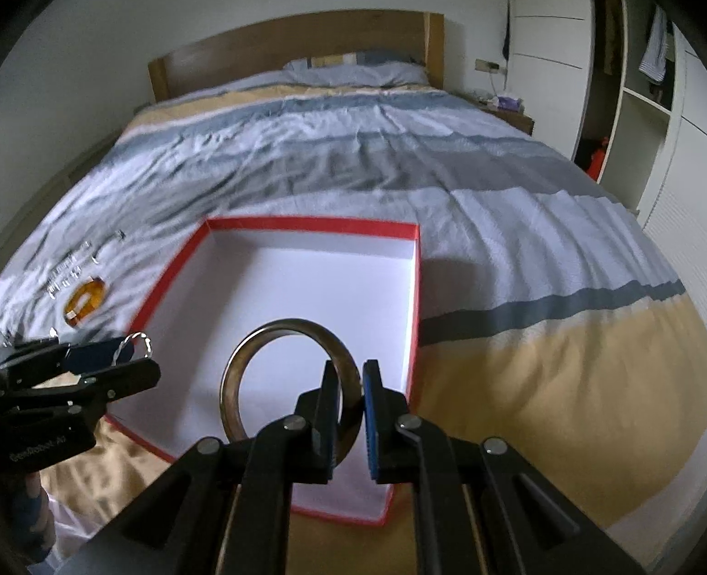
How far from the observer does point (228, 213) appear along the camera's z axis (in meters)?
0.320

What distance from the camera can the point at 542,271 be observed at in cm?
21.6

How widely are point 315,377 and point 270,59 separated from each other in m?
1.768

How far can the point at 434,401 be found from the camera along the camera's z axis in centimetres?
16.0

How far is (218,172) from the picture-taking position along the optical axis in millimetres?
434

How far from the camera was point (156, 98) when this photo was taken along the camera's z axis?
1.199 metres

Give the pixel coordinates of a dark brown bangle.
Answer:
(251,348)

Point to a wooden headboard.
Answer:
[292,46]

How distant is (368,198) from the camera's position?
0.308m

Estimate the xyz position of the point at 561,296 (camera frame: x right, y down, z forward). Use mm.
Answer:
(181, 6, 195)

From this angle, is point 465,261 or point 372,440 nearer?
point 372,440

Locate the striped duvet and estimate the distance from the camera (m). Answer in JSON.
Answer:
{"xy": [402, 138], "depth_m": 0.476}

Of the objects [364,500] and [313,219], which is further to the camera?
[313,219]

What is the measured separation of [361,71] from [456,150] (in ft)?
3.648

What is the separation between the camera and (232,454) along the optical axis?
6.4 centimetres

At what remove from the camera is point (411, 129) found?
527mm

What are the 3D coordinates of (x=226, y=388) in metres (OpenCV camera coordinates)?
(-0.064, 0.051, 0.125)

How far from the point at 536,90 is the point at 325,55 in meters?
1.240

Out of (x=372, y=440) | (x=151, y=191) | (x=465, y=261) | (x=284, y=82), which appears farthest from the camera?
(x=284, y=82)

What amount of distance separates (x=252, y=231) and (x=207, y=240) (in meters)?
0.052
